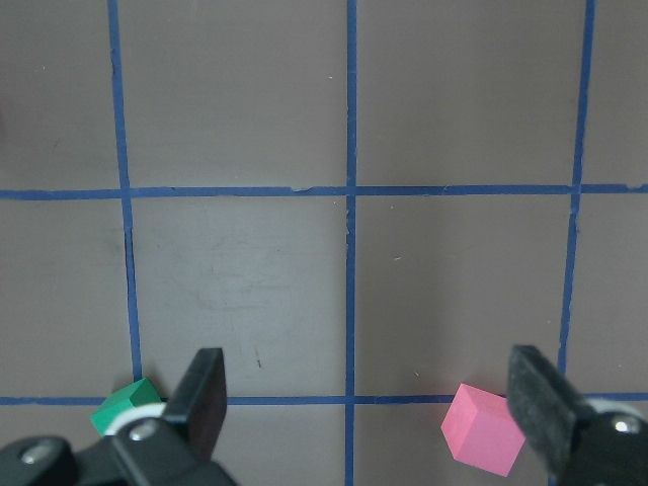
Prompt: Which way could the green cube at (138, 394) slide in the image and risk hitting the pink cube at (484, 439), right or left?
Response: right

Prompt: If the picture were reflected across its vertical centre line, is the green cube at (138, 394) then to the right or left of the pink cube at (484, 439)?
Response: right

